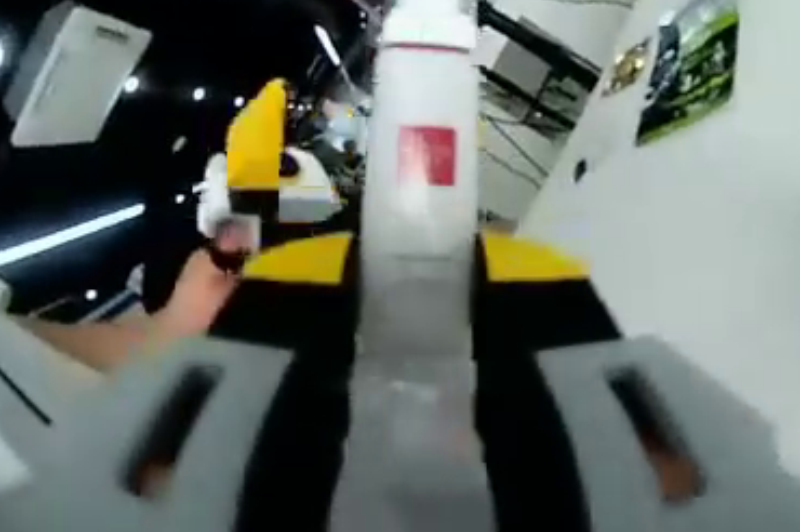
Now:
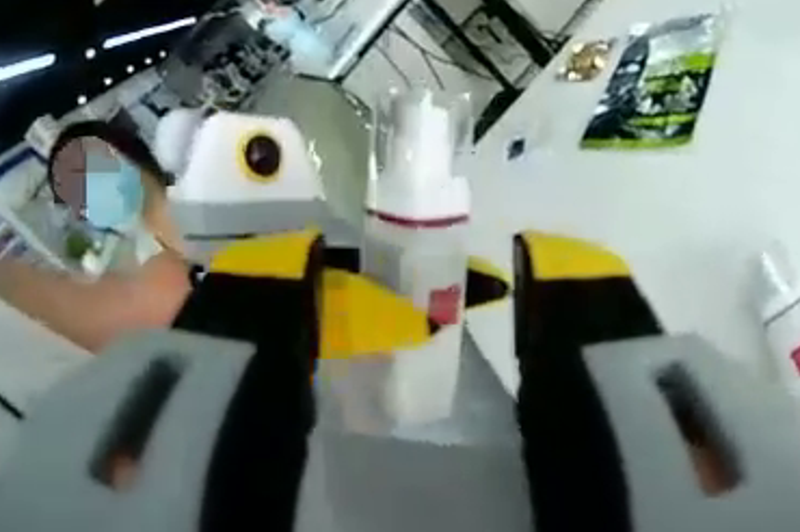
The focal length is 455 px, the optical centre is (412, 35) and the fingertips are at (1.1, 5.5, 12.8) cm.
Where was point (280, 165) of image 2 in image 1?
[299, 172]
